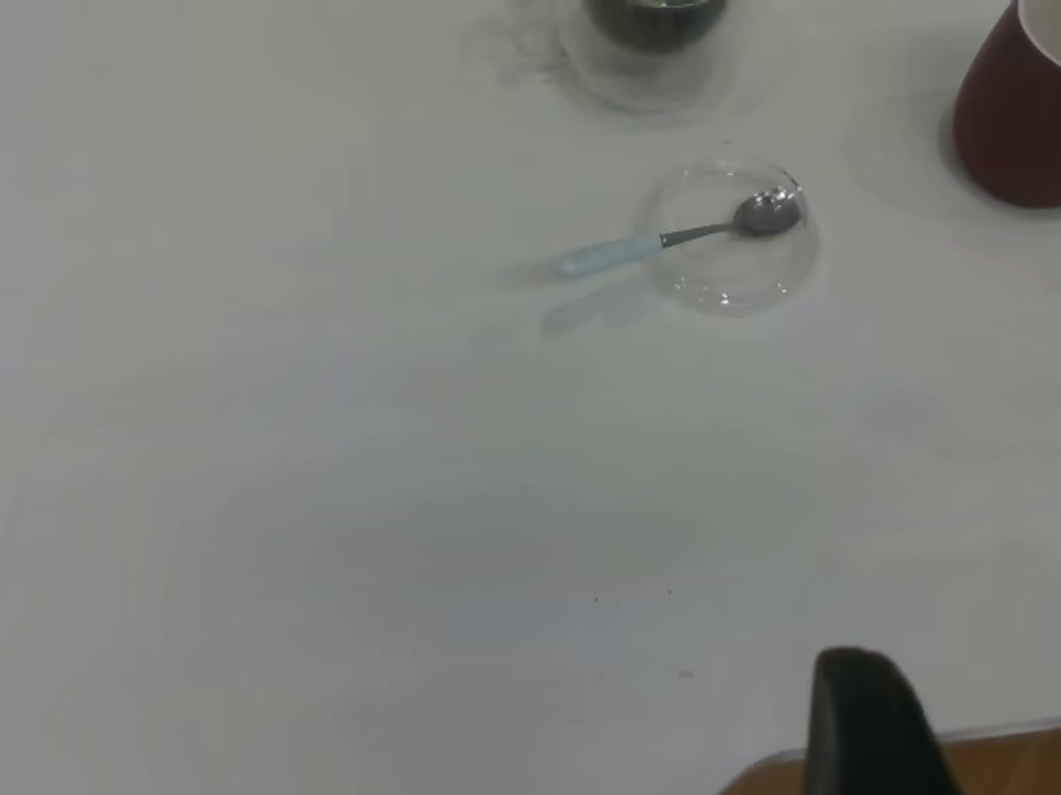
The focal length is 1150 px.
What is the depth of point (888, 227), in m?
0.579
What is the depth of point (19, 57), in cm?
59.4
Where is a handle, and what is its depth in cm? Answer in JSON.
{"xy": [596, 259], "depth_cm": 56.0}
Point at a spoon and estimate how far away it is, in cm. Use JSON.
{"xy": [767, 215], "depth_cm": 57.3}
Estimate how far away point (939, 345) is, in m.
0.550
